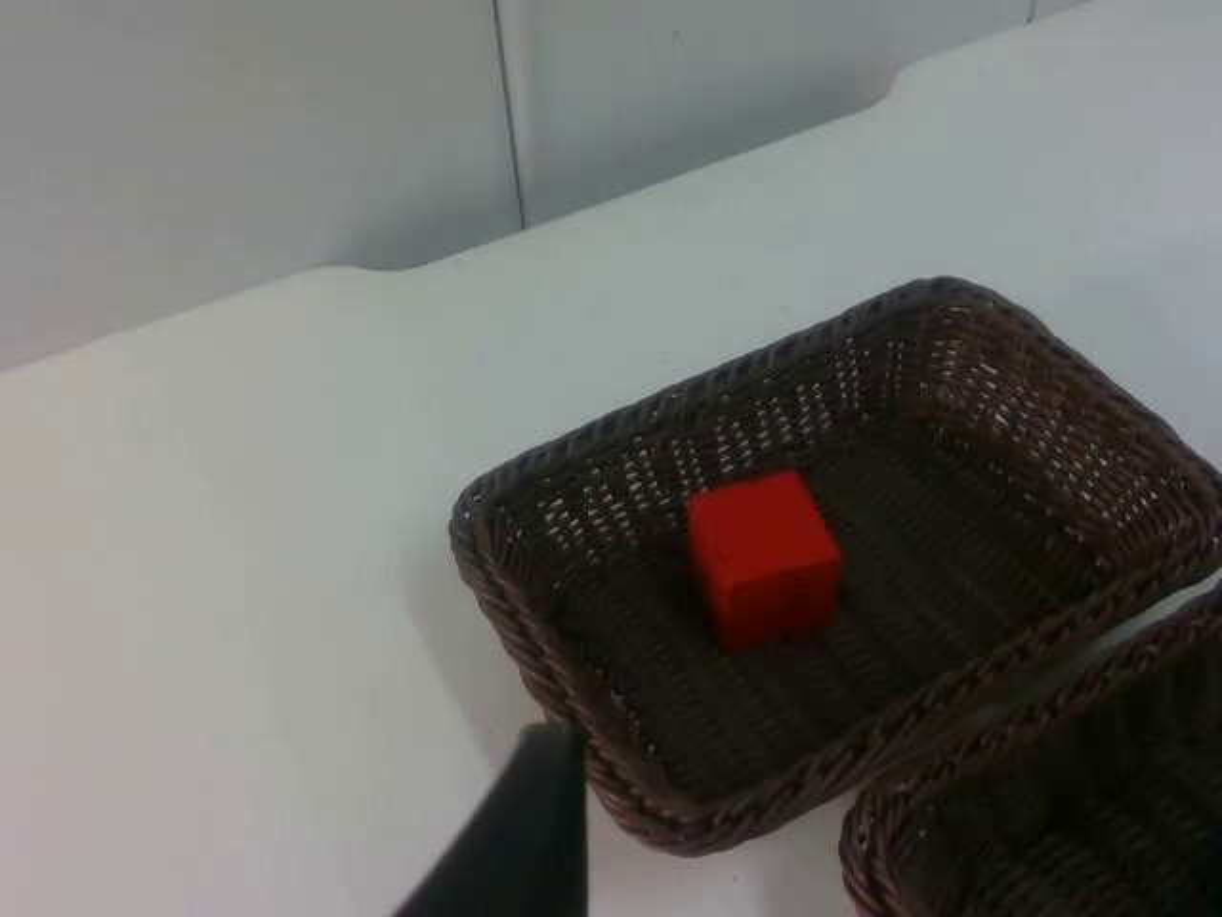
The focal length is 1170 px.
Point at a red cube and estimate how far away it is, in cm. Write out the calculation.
Position in the image: (766, 554)
Opposite edges: (745, 482), (787, 632)
Apparent size = √((787 − 745)² + (632 − 482)²) = 156 px
Physical size ≈ 6.7 cm
Depth = focal length × physical size ÷ apparent size = 1170 × 6.7 ÷ 156 = 50.2 cm
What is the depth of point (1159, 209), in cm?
71.4
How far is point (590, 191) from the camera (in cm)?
76.8
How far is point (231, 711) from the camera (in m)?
0.512
